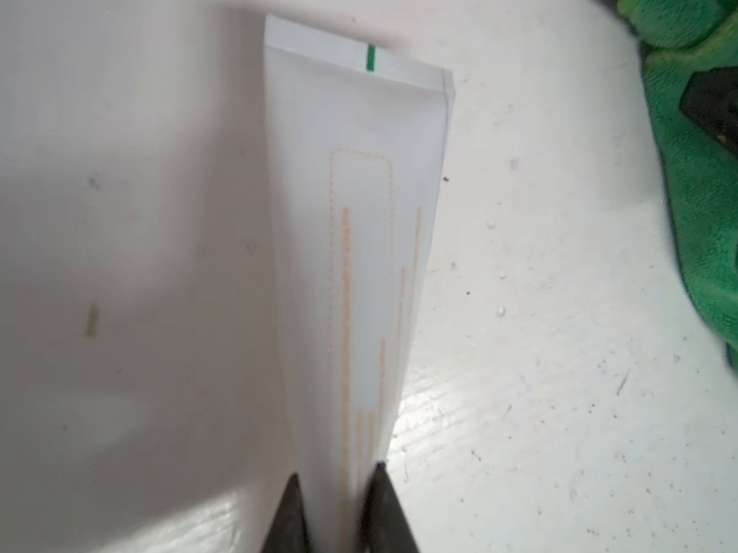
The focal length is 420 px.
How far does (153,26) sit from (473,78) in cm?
9.7

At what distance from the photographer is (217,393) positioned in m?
0.113

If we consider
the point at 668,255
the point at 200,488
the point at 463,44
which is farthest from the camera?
the point at 668,255

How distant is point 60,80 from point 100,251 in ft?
0.130

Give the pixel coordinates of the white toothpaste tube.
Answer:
(358, 209)

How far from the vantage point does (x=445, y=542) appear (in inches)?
5.76

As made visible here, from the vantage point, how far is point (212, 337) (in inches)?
4.39

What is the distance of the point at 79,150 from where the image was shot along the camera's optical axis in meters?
0.095

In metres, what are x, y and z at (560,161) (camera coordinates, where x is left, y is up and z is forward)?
(-0.068, 0.039, 0.155)

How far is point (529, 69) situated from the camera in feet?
0.482

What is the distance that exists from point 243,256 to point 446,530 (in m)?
0.109

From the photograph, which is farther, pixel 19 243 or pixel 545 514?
pixel 545 514

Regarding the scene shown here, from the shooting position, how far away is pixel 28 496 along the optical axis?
97 mm

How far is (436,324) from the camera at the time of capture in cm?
13.8

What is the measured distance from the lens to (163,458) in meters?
0.109

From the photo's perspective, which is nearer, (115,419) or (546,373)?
(115,419)

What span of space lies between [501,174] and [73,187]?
0.127m

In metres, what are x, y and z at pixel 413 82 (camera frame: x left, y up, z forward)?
(-0.013, 0.055, 0.126)
